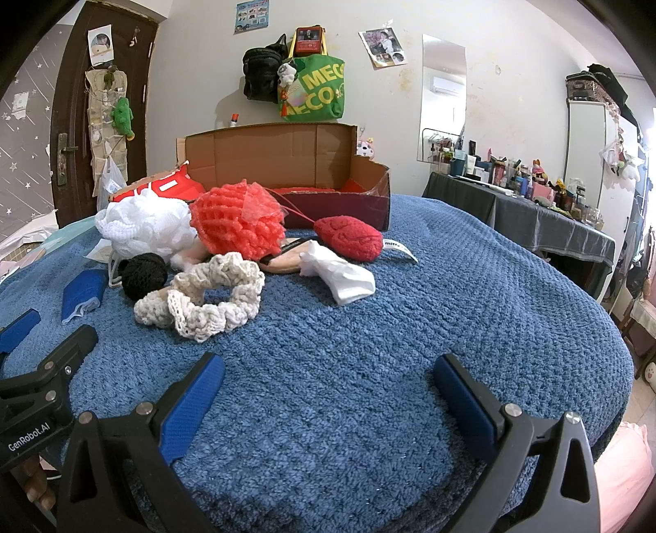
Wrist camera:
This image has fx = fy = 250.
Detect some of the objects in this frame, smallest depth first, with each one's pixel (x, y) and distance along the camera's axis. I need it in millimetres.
- cream scrunchie: [179, 305]; 110 mm
- black yarn ball: [141, 274]; 128 mm
- red mesh bath sponge: [242, 217]; 141 mm
- white crumpled tissue: [348, 283]; 146 mm
- white crumpled tissue: [145, 222]; 147 mm
- red mesh bath sponge: [351, 237]; 192 mm
- open cardboard box: [276, 155]; 445 mm
- green tote bag: [316, 94]; 961 mm

